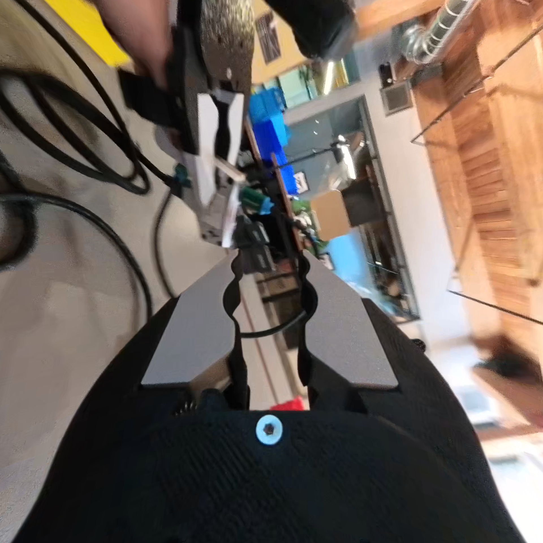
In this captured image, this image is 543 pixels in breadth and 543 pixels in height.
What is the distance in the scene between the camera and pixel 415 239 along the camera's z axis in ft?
12.125

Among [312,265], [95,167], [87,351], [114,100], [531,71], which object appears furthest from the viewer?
[531,71]

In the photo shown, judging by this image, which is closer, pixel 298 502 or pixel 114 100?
pixel 298 502

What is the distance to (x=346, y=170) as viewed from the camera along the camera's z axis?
66.35 inches

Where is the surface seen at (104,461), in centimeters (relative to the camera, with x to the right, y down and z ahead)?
(-3.5, 4.0, 4.8)

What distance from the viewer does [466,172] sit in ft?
10.908

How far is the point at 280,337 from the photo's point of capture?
414.0 cm

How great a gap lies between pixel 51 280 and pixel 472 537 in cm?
23.1

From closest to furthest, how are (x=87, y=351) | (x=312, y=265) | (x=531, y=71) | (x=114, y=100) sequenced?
(x=312, y=265) < (x=87, y=351) < (x=114, y=100) < (x=531, y=71)

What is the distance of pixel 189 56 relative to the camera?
5.56 inches

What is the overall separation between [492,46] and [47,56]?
11.694 feet

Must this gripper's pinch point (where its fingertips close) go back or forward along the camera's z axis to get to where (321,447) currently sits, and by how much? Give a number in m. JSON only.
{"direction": "back", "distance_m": 0.106}

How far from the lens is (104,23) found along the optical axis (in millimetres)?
147

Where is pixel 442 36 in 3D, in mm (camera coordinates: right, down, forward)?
(1618, -2230, 2160)

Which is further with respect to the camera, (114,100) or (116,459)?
(114,100)

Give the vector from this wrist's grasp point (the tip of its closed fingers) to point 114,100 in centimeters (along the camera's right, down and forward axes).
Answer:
(-19.8, -20.3, 13.4)

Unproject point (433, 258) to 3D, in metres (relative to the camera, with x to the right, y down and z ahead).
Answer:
(2.628, -0.218, 3.692)

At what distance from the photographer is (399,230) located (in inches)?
146.26

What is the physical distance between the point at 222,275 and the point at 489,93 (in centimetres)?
354.1

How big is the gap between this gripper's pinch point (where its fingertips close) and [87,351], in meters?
0.159

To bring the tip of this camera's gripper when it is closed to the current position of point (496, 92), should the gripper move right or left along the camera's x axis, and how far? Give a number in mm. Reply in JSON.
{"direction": "right", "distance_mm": 2178}

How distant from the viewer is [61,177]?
0.192m

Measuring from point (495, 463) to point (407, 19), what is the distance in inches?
240.61

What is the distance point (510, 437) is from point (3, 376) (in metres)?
4.235

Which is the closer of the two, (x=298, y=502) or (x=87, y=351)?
(x=298, y=502)

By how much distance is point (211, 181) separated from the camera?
21.6 centimetres

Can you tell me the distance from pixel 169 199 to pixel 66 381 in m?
0.274
